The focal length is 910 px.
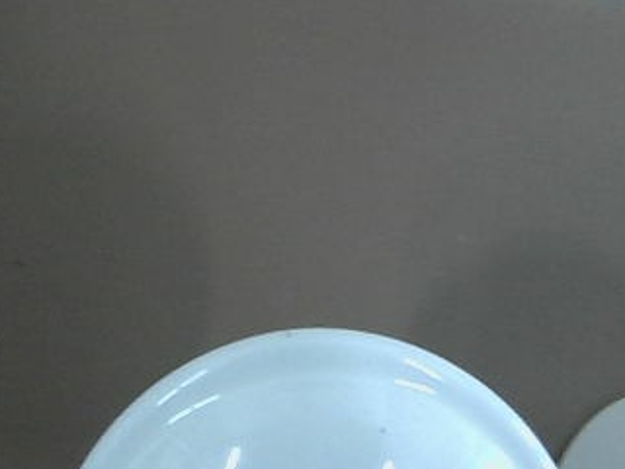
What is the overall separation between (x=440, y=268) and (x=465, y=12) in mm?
99

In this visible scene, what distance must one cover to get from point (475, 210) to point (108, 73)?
0.475 feet

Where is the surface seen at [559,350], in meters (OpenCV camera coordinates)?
(0.090, 0.042, 0.341)

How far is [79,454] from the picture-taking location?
314 millimetres

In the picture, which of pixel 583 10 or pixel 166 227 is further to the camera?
pixel 583 10

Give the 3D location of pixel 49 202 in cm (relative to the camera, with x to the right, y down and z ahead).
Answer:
(-9.4, -1.1, 32.0)

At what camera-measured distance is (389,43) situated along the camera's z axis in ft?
1.119

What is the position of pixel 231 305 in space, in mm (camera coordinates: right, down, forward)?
(-29, 25, 325)

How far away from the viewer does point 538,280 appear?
13.47 inches

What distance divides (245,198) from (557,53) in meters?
0.133

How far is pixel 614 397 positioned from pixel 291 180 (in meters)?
0.142

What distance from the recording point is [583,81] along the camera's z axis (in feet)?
1.150

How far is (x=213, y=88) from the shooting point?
0.331 metres

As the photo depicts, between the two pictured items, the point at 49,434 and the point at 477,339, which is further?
the point at 477,339

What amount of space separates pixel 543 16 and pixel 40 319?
0.220m

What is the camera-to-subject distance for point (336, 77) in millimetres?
338

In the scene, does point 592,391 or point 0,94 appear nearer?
point 0,94

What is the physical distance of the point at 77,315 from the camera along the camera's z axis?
318mm

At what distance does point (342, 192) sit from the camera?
0.334m

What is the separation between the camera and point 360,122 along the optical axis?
337mm

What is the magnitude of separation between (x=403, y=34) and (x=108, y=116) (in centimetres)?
11.5
